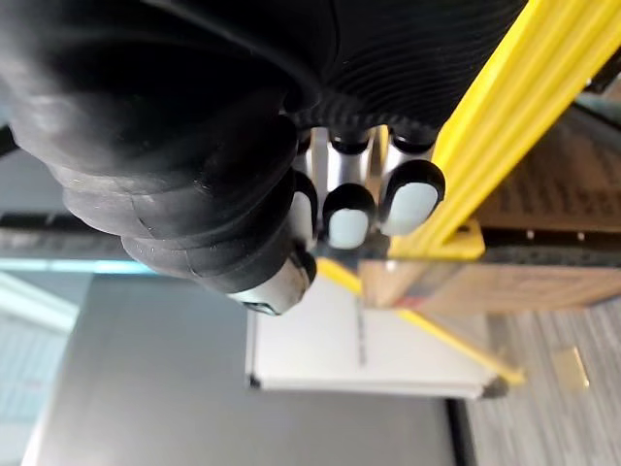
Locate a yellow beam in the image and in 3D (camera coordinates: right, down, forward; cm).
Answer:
(496, 126), at (13.4, -8.3, 20.5)

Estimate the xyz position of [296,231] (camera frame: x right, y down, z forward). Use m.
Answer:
(-0.003, -0.005, 0.107)

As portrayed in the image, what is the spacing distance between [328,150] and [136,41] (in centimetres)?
8.4

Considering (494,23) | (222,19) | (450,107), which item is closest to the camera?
(222,19)

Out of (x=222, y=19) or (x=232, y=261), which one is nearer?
(x=222, y=19)

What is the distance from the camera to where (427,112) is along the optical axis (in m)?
0.09

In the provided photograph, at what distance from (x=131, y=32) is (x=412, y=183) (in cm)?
9.0

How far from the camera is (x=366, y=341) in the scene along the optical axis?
1.23 m

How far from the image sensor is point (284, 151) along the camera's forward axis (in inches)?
2.64

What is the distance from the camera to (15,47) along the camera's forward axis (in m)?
0.04

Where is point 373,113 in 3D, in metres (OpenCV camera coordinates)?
(0.021, -0.039, 0.087)

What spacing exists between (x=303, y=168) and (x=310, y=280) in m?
0.04

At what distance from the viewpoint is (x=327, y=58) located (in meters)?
0.06

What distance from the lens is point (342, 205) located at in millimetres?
115

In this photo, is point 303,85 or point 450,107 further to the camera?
point 450,107

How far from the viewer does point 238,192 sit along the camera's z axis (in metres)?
0.06

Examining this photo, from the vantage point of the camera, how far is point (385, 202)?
0.377 ft

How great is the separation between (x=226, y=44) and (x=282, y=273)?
6.6cm
